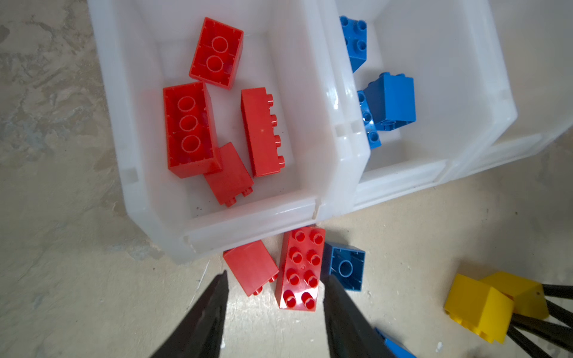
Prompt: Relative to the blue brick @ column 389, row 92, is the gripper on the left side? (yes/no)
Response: Yes.

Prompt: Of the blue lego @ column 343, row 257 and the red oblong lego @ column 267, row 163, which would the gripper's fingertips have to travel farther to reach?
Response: blue lego

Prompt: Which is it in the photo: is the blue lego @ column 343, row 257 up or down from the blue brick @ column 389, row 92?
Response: down

